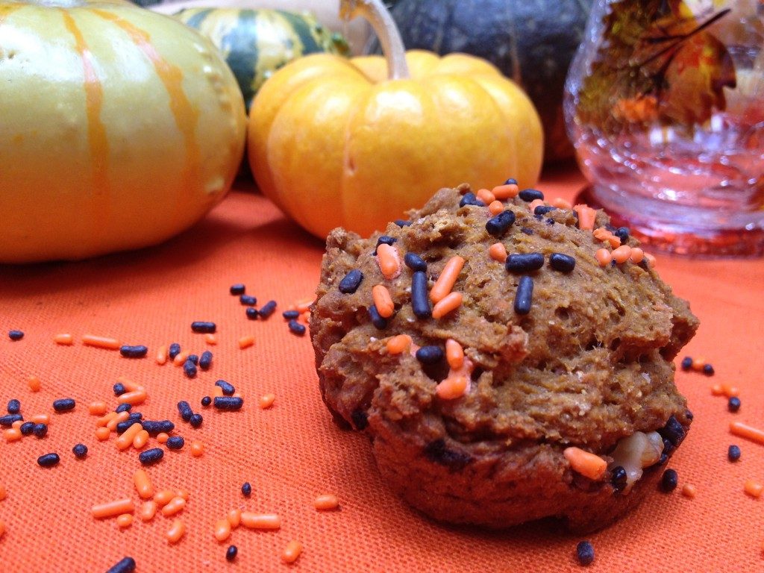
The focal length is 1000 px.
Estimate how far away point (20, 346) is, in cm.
15.0
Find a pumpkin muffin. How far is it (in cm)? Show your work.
Pixel: (503, 357)
Edges: (322, 272), (680, 440)
Size in the image = sqrt((680 - 322)**2 + (440 - 272)**2) = 395 px
Real size ~ 4.6 cm
Distance = focal length * real size / size in the image = 1000 * 4.6 / 395 = 11.6 cm
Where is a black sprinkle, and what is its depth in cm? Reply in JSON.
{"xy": [420, 295], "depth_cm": 11.7}
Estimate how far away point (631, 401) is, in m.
0.115
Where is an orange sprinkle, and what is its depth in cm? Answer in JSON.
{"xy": [447, 279], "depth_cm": 11.9}
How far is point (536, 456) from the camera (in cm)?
11.0
